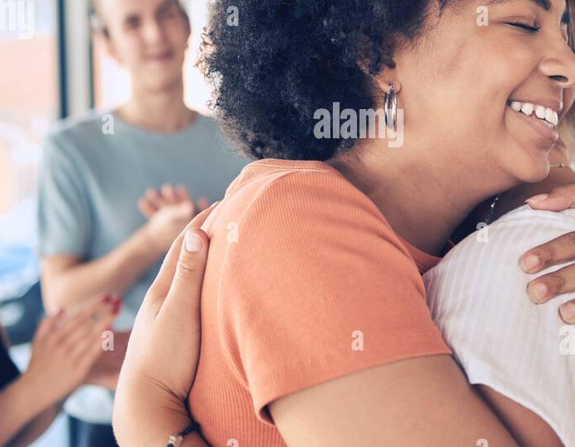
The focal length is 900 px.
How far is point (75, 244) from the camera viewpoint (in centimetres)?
248

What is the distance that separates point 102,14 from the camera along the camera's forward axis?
2673 millimetres

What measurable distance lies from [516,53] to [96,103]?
2823mm

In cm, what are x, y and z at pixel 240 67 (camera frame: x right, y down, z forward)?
(-6, -20, 114)

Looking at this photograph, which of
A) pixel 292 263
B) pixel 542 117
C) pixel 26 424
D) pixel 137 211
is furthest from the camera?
pixel 137 211

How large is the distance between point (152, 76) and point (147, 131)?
0.16 metres

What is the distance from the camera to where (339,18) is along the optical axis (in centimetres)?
101

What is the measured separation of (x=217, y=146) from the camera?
262 centimetres

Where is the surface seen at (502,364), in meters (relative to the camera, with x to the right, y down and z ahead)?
(0.18, 0.12, 0.75)

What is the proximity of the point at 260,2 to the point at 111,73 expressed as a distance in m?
2.66

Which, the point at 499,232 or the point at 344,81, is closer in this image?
the point at 499,232

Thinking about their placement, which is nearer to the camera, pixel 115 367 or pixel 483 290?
pixel 483 290

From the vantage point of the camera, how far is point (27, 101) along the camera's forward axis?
141 inches

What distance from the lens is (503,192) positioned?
1143mm

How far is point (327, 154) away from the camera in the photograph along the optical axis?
1.09 m

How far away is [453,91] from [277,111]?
25 cm

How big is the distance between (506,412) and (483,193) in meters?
0.36

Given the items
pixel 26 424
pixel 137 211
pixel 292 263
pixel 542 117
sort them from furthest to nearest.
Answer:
pixel 137 211 > pixel 26 424 > pixel 542 117 > pixel 292 263

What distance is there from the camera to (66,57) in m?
3.55

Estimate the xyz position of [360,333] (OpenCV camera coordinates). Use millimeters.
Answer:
(59, 88, 728)

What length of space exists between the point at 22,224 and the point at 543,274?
118 inches

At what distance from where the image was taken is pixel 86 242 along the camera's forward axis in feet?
8.23

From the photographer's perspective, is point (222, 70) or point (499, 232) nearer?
point (499, 232)
